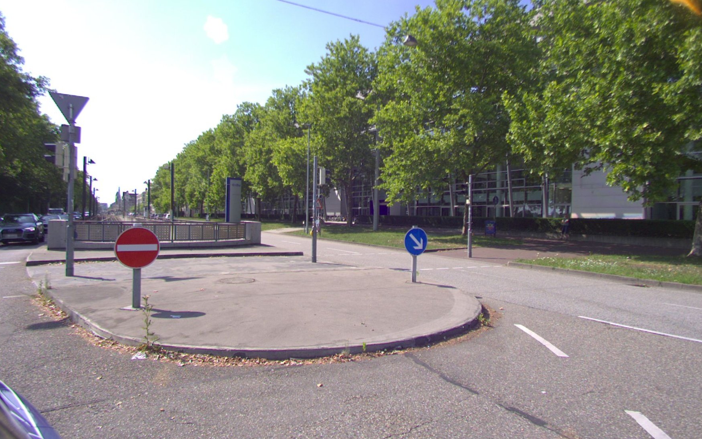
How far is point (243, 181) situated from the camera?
55.7 metres

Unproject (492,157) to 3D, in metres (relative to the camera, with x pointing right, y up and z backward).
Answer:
(9.25, 3.96, -26.35)

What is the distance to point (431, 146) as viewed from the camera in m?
22.2

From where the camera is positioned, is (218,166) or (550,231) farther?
(218,166)

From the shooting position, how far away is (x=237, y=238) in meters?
17.8

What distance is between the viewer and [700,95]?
1233 centimetres

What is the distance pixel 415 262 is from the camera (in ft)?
49.7

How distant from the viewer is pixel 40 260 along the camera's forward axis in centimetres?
1177

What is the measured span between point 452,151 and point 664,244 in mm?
13008

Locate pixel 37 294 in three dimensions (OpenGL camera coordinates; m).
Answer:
(-5.82, -1.35, -7.26)

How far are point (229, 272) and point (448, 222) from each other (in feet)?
98.5

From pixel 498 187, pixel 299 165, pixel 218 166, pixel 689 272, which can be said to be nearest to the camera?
pixel 689 272

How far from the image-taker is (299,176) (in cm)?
3440

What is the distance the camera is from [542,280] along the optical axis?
11.3 meters

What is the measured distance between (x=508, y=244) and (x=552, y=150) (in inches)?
329

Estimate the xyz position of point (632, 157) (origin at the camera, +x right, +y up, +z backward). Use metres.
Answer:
(9.46, 2.03, -13.66)

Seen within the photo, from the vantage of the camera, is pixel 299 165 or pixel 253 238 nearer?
pixel 253 238

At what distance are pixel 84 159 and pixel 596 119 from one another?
135ft

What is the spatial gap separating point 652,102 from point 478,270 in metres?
8.22

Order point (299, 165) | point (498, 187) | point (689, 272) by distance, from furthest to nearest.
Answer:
1. point (498, 187)
2. point (299, 165)
3. point (689, 272)

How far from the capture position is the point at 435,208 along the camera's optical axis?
2254 inches

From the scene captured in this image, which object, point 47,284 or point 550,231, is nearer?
point 47,284

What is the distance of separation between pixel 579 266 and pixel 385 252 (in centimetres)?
882
